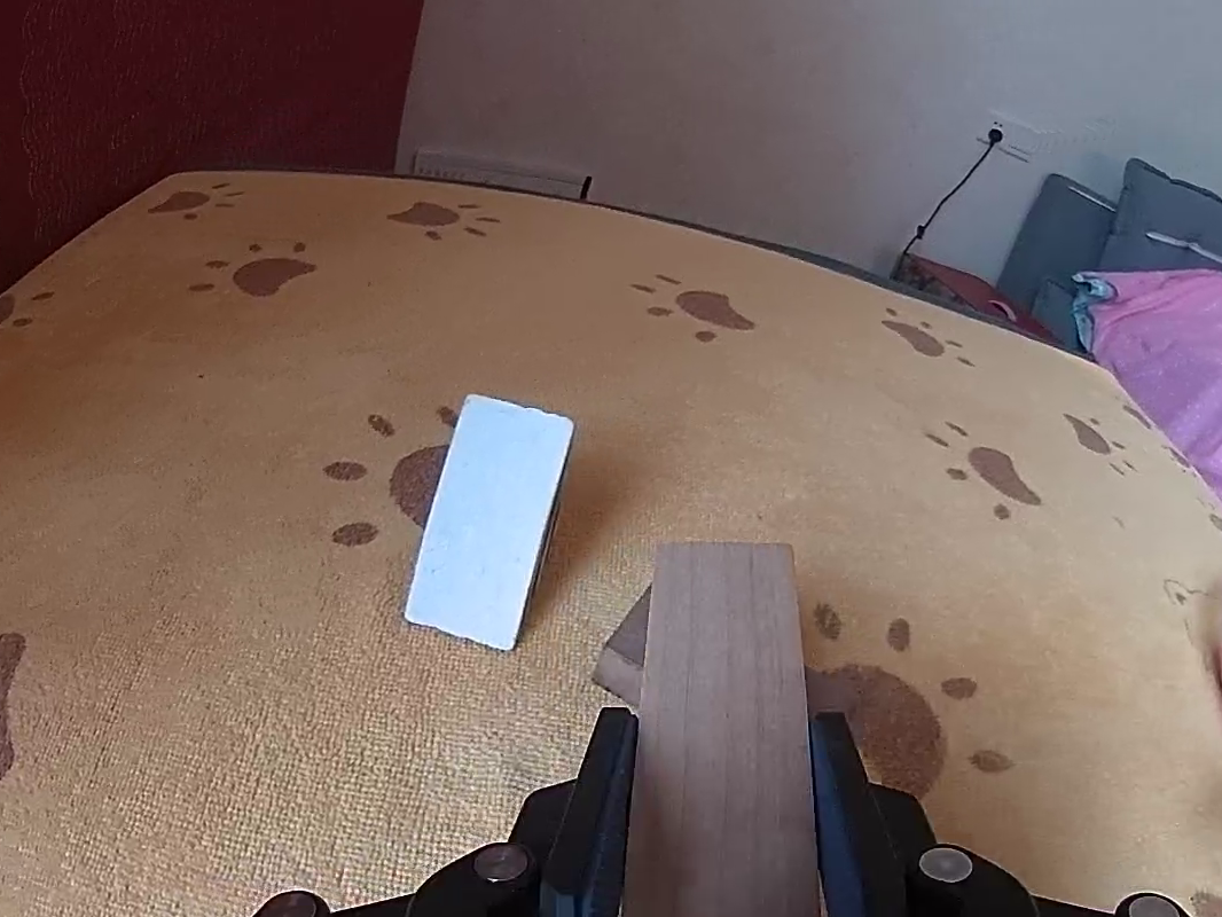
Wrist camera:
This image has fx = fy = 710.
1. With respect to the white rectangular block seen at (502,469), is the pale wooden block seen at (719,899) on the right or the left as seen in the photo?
right
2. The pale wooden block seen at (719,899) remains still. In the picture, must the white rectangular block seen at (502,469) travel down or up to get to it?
down
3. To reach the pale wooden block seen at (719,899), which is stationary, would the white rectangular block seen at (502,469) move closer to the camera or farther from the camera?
closer
